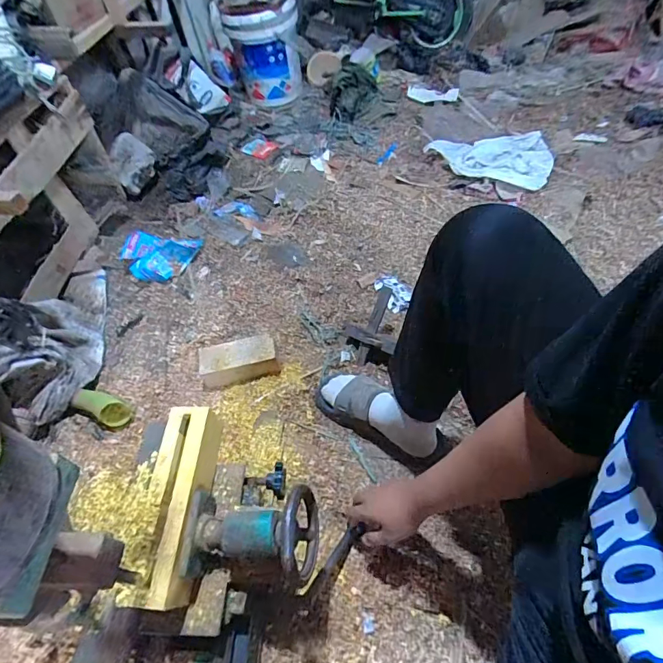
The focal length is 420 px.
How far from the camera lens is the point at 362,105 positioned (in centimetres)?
171.0

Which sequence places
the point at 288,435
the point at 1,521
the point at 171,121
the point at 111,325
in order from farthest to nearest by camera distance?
the point at 171,121 → the point at 111,325 → the point at 288,435 → the point at 1,521

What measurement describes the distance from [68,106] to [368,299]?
0.887 meters

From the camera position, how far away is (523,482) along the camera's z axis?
433mm

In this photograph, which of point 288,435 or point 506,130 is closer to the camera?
point 288,435

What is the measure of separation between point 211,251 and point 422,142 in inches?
35.14

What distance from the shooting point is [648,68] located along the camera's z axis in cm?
190.7

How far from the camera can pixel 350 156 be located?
1566 mm

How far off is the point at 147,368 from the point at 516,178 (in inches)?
48.78

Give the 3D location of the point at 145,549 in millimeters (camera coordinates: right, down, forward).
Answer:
(-231, 270, 517)

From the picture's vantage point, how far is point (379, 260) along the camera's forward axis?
121.2 centimetres

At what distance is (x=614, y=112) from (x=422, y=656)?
1988mm

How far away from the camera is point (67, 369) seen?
928mm

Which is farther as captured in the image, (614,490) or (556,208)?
(556,208)

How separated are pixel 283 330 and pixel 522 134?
1233mm

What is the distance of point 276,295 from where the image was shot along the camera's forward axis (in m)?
1.152

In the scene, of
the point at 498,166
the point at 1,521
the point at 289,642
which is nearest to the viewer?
the point at 1,521

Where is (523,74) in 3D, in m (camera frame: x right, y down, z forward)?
(0.915, -1.228, 1.986)

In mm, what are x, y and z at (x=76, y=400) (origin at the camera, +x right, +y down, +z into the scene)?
(-541, 147, 885)

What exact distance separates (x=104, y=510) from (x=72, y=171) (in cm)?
100.6

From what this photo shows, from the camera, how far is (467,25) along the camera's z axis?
7.637ft

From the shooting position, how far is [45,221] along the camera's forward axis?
1084mm

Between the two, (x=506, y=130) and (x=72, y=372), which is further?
(x=506, y=130)
